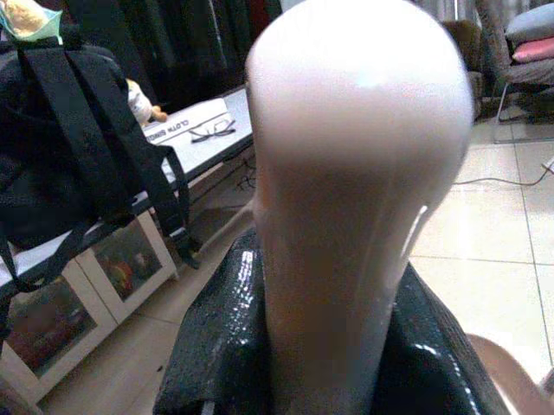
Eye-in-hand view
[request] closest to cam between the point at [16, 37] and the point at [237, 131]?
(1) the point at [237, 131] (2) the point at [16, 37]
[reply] (2)
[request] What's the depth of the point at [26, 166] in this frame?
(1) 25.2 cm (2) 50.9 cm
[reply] (2)
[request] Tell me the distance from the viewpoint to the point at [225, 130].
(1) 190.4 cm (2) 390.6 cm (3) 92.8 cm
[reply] (3)
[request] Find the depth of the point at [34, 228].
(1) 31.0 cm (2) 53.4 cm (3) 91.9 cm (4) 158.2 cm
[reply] (2)
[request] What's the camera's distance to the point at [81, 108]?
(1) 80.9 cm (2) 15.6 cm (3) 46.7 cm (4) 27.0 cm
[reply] (3)
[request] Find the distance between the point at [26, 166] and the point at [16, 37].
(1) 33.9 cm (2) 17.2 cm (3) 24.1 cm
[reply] (2)
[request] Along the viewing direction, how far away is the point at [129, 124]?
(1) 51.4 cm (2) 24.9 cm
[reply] (1)
